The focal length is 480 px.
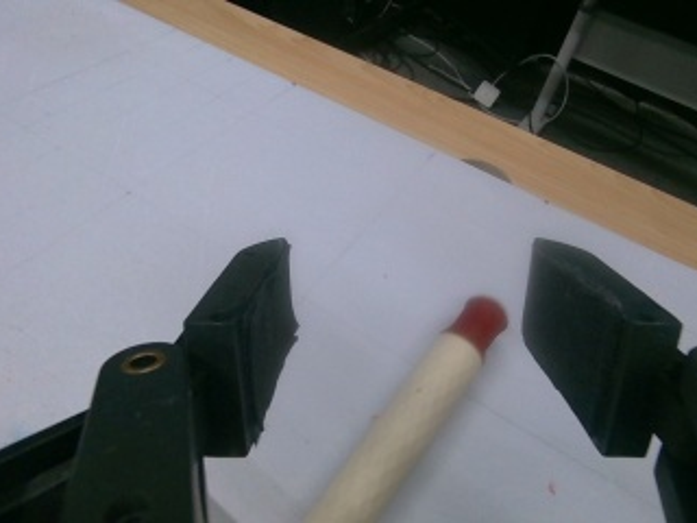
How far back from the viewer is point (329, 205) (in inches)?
11.02

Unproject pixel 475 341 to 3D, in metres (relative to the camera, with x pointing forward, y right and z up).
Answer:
(0.205, 0.056, -0.035)

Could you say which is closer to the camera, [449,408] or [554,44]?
[449,408]

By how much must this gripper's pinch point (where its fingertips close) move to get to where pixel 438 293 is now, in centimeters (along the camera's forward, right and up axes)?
(13.4, 3.3, -1.0)

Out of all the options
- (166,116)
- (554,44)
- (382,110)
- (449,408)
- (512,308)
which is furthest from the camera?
(554,44)

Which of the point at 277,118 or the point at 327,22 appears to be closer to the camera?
the point at 277,118

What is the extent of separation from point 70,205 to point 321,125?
0.160 m

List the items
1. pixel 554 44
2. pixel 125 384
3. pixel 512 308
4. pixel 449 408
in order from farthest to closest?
pixel 554 44 → pixel 512 308 → pixel 449 408 → pixel 125 384

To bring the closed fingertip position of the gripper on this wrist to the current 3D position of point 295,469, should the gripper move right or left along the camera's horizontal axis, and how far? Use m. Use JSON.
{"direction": "left", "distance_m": 0.035}

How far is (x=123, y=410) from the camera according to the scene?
0.061 m

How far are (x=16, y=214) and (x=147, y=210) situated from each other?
6.4 cm

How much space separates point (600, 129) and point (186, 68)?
157.8 cm

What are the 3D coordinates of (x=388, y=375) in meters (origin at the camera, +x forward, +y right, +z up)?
(0.215, 0.019, -0.052)

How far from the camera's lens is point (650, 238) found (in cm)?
31.0

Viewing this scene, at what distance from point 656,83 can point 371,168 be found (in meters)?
1.383

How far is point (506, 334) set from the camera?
23.5 cm

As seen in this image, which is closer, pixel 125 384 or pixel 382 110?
pixel 125 384

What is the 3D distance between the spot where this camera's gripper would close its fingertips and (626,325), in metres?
0.050

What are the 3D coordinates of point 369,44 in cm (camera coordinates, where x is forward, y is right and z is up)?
(168.6, 7.5, 77.5)

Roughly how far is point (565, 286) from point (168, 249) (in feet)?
0.687

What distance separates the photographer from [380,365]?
218mm

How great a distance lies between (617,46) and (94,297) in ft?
4.911

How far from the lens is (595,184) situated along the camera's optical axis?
34.2 centimetres

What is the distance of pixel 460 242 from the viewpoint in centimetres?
27.0

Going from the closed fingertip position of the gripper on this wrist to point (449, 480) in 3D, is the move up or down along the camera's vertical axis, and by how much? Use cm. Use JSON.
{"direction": "down", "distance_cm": 8.3}

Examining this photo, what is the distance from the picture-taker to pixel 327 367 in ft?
0.706

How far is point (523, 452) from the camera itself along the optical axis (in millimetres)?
200
